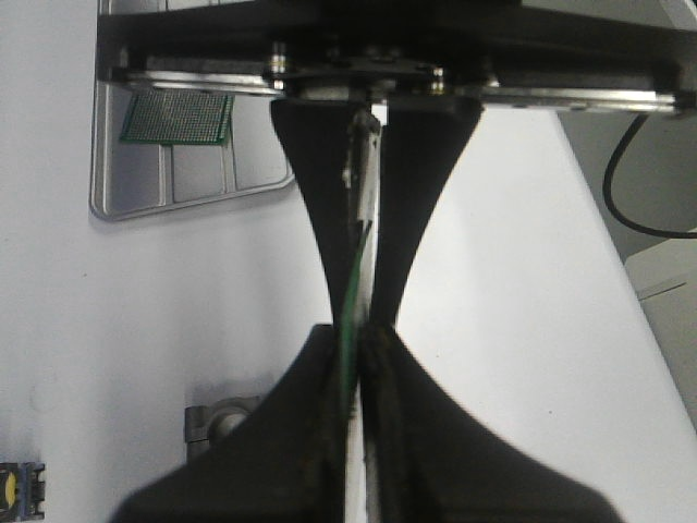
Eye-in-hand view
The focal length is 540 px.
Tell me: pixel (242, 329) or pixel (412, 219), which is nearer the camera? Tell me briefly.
Pixel (412, 219), it seems.
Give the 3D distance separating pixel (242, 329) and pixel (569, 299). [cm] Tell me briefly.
Around 19.4 centimetres, point to point.
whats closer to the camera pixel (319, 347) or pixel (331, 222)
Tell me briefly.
The nearer one is pixel (319, 347).
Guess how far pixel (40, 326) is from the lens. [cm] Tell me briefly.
That's 33.0 centimetres.
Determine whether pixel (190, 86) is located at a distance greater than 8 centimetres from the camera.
Yes
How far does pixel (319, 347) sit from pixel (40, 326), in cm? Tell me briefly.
About 29.6 centimetres.
